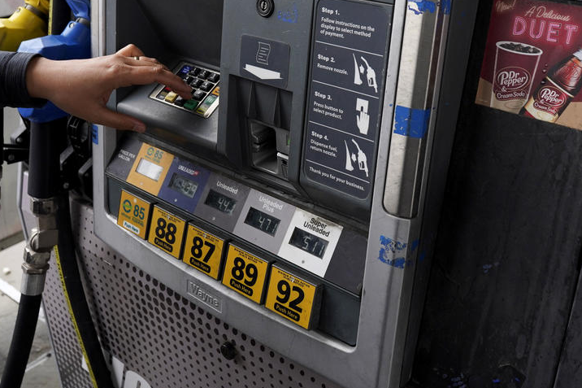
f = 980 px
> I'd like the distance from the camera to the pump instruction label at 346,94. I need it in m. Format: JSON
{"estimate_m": 1.27}
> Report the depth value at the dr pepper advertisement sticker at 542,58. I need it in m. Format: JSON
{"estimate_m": 1.19}
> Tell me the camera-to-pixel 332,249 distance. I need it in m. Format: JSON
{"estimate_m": 1.35}
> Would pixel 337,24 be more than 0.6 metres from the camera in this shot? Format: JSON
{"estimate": true}
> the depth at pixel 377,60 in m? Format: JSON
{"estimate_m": 1.23}
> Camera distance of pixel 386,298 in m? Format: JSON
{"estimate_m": 1.28}
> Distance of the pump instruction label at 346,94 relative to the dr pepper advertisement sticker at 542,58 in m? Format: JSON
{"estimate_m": 0.25}
